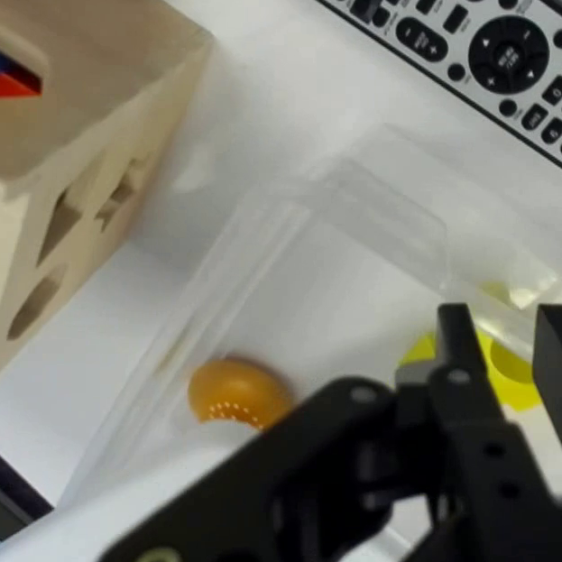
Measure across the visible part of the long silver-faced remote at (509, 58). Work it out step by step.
Real size ≈ 4.6 cm
Opposite edges: (475, 108), (547, 4)
Apparent size = √((547 − 475)² + (108 − 4)²) = 126 px
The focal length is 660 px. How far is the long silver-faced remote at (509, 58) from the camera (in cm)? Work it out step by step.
Distance from the camera = focal length × real size ÷ apparent size = 660 × 4.6 ÷ 126 = 24.1 cm
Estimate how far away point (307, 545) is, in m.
0.103
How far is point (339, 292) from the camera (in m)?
0.359
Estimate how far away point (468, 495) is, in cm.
8.8
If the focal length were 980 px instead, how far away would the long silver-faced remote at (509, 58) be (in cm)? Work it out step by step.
Distance from the camera = focal length × real size ÷ apparent size = 980 × 4.6 ÷ 126 = 35.8 cm
